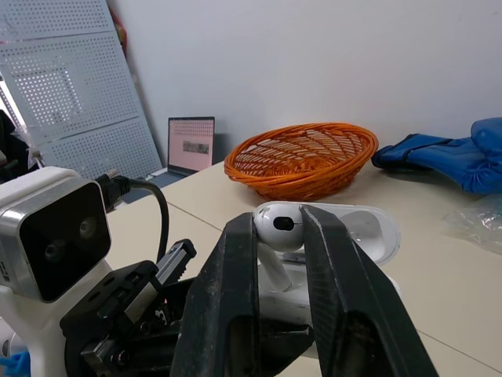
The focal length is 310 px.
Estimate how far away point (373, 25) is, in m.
0.56
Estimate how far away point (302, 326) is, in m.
0.11
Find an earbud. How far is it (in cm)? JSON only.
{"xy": [278, 221], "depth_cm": 9.4}
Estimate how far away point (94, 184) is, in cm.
13.1
